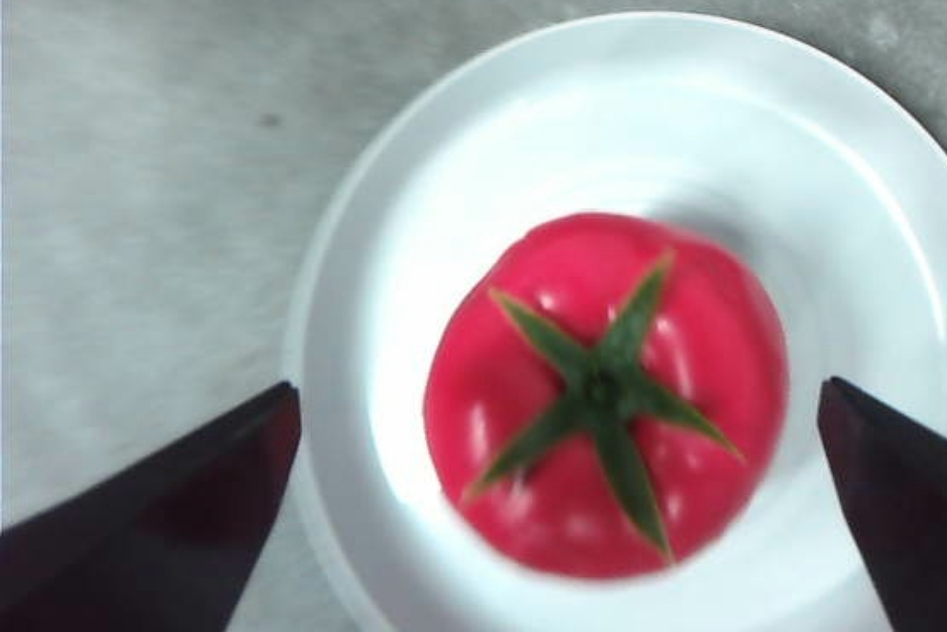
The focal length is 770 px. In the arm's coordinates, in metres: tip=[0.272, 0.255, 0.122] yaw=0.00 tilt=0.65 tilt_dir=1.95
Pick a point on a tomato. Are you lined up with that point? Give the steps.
Tomato: pixel (610, 393)
Going straight down, the gripper lands at: (598, 403)
Offset right in the image ≈ 0.002 m
Offset up in the image ≈ 0.002 m
Image right, in the arm's axes = (cos(yaw), sin(yaw)) = (cos(0.00), sin(0.00)) = (1.000, 0.000)
Image up, in the arm's axes = (-sin(yaw), cos(yaw)) = (0.000, 1.000)
Move = offset right · image right + offset up · image up = 0.002 · (1.000, 0.000) + 0.002 · (0.000, 1.000) = (0.002, 0.002) m
Goal = tip + move = (0.272, 0.255) + (0.002, 0.002) = (0.274, 0.257) m
Distance to move = √(0.002² + 0.002²) = 0.003 m
Lined up (within 0.02 m)? 0.003 < 0.02, so yes
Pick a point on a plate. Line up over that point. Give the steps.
Plate: pixel (408, 257)
Going straight down, the gripper lands at: (598, 403)
Offset right in the image ≈ -0.071 m
Offset up in the image ≈ 0.041 m
Image right, in the arm's axes = (cos(yaw), sin(yaw)) = (cos(0.00), sin(0.00)) = (1.000, 0.000)
Image up, in the arm's axes = (-sin(yaw), cos(yaw)) = (0.000, 1.000)
Move = offset right · image right + offset up · image up = -0.071 · (1.000, 0.000) + 0.041 · (0.000, 1.000) = (-0.071, 0.041) m
Goal = tip + move = (0.272, 0.255) + (-0.071, 0.041) = (0.201, 0.296) m
Distance to move = √((-0.071)² + 0.041²) = 0.082 m
Lined up to begin with (within 0.02 m)? 0.082 ≥ 0.02, so no
